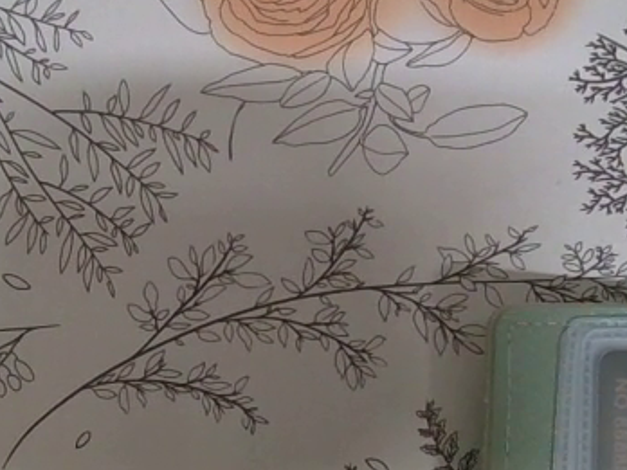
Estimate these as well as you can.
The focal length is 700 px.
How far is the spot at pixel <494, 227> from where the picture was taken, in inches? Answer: 5.6 inches
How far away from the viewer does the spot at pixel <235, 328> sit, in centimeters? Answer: 13.7 centimeters
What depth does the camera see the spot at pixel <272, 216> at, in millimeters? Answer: 140 millimeters
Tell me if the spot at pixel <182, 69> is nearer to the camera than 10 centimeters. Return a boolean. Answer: False
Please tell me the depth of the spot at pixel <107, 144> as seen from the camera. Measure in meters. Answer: 0.139 meters
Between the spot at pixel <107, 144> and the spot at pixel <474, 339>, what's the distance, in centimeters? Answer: 8.3 centimeters
